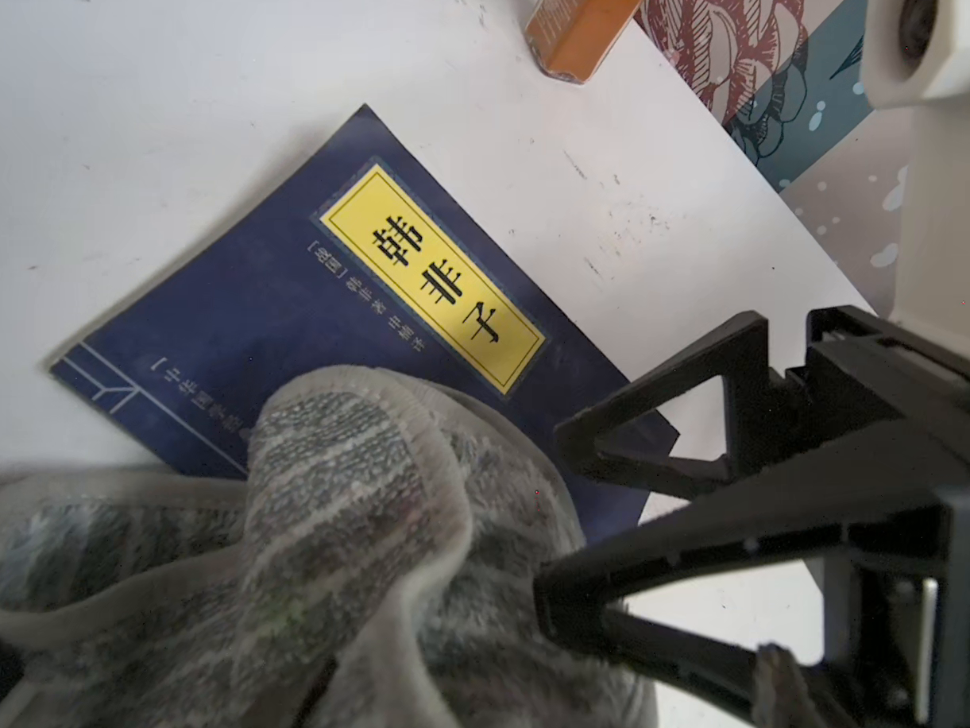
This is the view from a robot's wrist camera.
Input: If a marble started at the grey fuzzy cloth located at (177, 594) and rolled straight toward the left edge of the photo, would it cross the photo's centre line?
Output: no
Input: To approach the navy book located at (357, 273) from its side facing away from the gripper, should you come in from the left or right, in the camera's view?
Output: left
